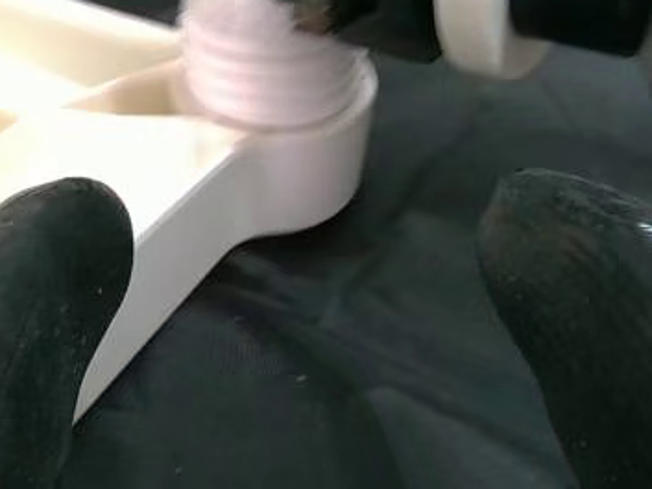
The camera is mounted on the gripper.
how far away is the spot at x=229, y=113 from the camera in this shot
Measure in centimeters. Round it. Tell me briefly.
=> The camera sees the spot at x=229, y=113 at a depth of 20 cm.
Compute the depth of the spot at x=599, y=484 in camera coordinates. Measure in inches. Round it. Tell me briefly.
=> The camera sees the spot at x=599, y=484 at a depth of 3 in.
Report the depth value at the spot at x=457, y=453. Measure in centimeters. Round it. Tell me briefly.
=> The depth of the spot at x=457, y=453 is 18 cm.
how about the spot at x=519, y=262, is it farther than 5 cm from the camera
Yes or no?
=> Yes
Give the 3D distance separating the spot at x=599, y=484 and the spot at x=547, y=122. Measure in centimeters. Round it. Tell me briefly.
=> The distance of the spot at x=599, y=484 from the spot at x=547, y=122 is about 22 cm.
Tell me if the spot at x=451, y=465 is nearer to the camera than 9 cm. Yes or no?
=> No
